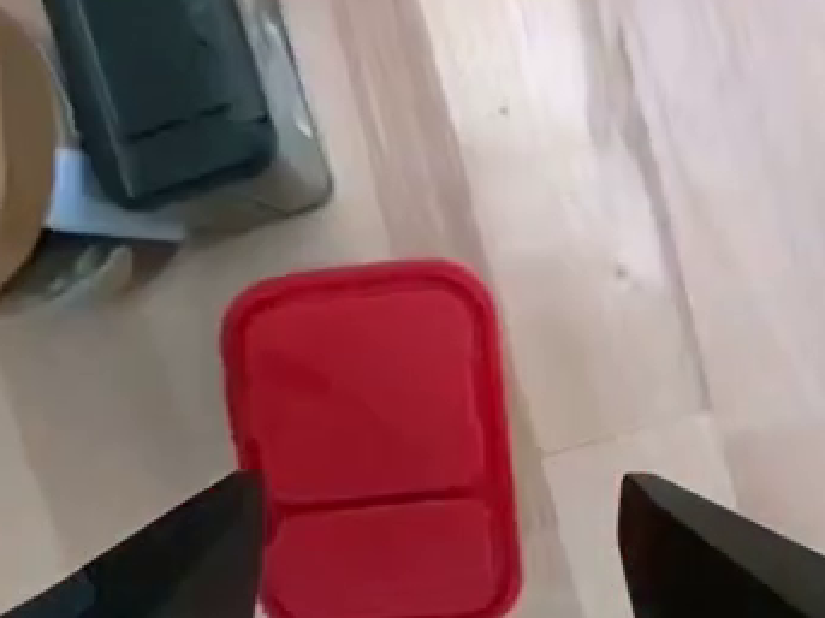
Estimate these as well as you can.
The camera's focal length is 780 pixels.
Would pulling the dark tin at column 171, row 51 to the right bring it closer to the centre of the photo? yes
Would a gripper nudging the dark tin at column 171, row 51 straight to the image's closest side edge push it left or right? left
